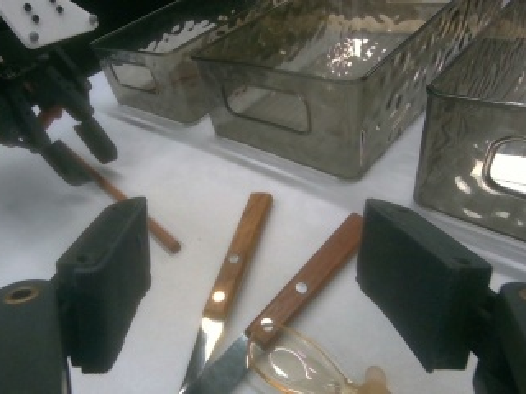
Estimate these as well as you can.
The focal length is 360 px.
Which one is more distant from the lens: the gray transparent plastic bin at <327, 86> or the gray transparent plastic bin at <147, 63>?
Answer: The gray transparent plastic bin at <147, 63>.
